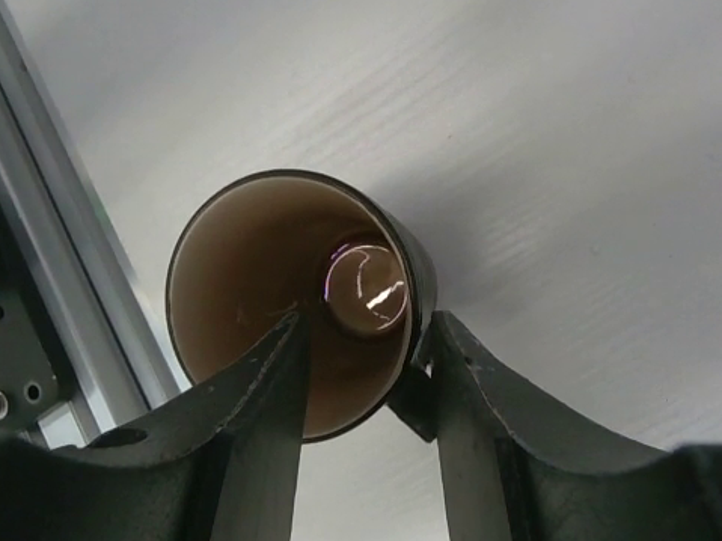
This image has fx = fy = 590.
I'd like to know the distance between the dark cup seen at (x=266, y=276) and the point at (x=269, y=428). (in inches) ~3.9 in.
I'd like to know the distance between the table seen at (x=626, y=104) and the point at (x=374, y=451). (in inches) ~6.0 in.
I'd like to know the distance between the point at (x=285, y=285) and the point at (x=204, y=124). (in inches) ~3.5 in.
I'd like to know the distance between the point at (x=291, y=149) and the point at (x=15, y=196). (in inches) ~5.4 in.
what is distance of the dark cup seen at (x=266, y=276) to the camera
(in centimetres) ~18.9 cm.
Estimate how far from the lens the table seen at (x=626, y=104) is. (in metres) ~0.191 m.
